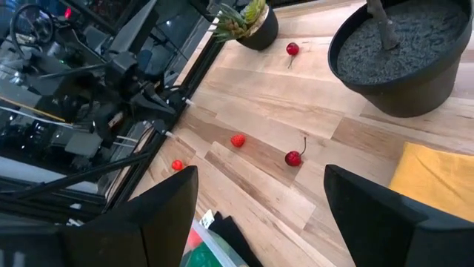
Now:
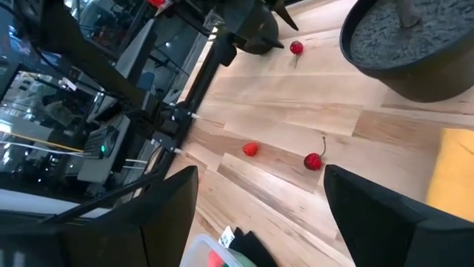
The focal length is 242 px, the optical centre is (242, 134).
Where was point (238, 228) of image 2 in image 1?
[218, 212]
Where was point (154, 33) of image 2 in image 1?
[156, 12]
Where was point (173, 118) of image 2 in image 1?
[168, 101]
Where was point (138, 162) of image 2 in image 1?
[127, 140]
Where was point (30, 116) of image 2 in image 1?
[18, 80]
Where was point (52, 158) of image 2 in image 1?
[38, 126]
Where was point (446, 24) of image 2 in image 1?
[417, 52]
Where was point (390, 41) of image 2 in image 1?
[371, 60]
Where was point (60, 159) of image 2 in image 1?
[46, 128]
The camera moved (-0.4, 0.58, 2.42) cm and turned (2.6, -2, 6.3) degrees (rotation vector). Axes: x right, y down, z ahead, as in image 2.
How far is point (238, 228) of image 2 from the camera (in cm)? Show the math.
Same point in image 1: (218, 212)
Lens distortion: small
With the camera's turn undone = (218, 212) rotated by (-2.6, 2, -6.3) degrees = (236, 226)
Parallax in x = 236 − 238 = -2 px, too small to triangulate
Depth ≈ 38.1 cm
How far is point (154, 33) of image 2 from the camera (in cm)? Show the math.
Same point in image 1: (156, 12)
Lens distortion: small
With the camera's turn undone = (156, 12) rotated by (-2.6, 2, -6.3) degrees = (155, 36)
Parallax in y = 36 − 33 = 3 px, too small to triangulate
Depth ≈ 111.7 cm
